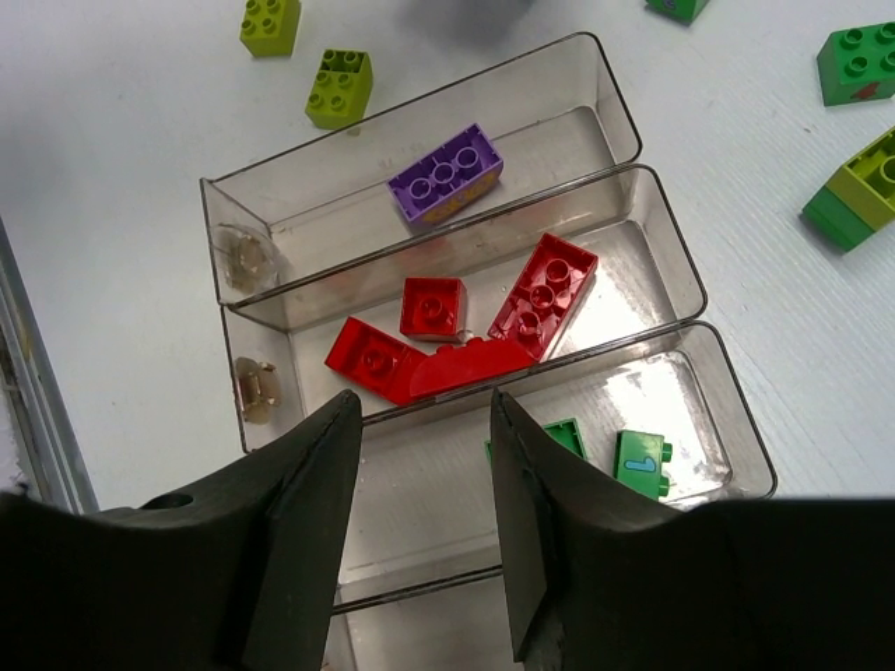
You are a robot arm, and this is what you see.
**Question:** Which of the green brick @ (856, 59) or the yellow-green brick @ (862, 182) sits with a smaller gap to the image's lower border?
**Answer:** The yellow-green brick

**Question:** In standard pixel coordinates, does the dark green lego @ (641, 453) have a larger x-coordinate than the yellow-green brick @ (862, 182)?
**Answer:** No

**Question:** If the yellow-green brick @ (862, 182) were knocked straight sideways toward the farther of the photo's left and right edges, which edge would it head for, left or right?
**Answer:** Left

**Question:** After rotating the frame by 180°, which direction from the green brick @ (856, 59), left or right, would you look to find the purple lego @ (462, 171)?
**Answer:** Right

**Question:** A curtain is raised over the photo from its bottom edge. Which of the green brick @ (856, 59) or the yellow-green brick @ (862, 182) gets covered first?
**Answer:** The yellow-green brick

